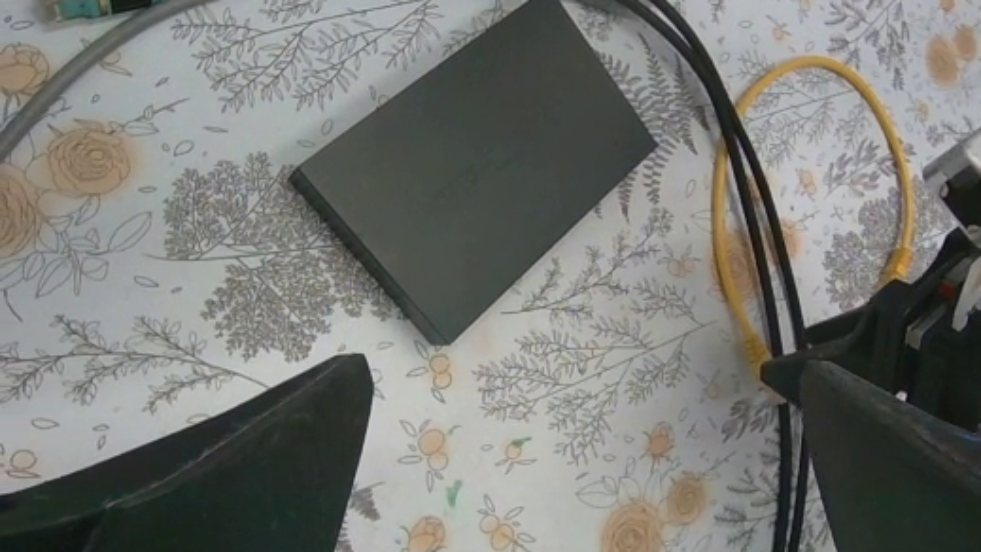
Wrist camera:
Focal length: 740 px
Prompt: Which way is the floral cloth at (552, 551), left or right of the gripper jaws?
Response: Left.

Prompt: How far away does the floral cloth at (552, 551) sit from the point where this was shot? I need it in cm. No need to be exact. Say it as you would aloud.
Response: Thirty-eight centimetres.

